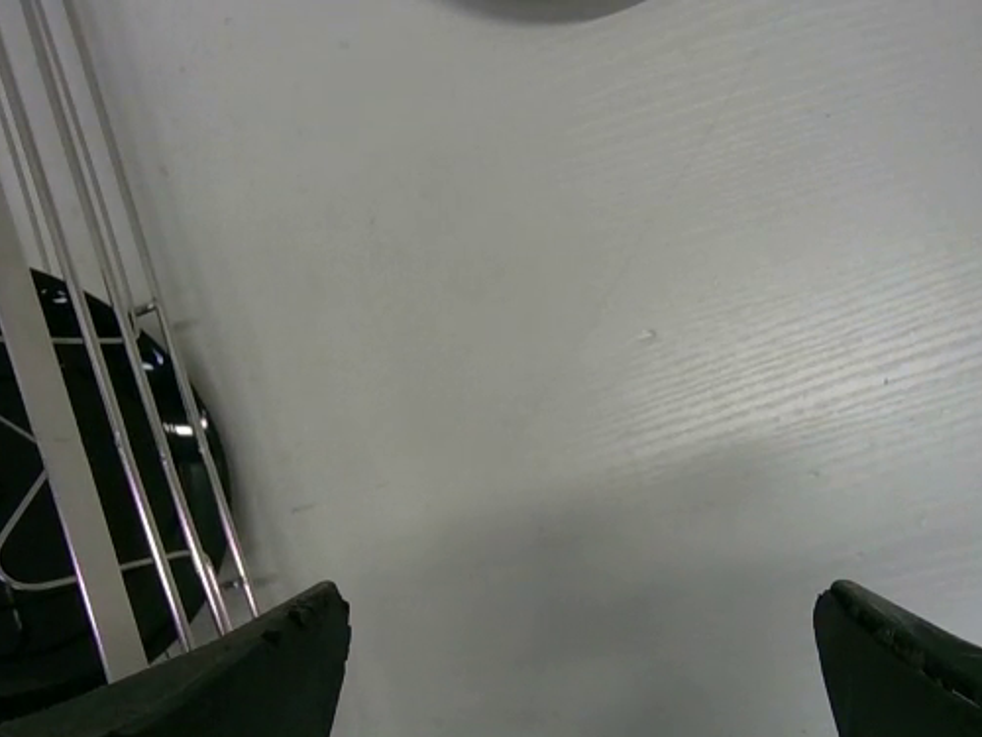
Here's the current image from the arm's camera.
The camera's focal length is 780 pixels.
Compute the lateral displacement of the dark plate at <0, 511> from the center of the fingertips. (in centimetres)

17.2 cm left.

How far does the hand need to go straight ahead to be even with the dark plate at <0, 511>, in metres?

Roughly 0.063 m ahead of the tips.

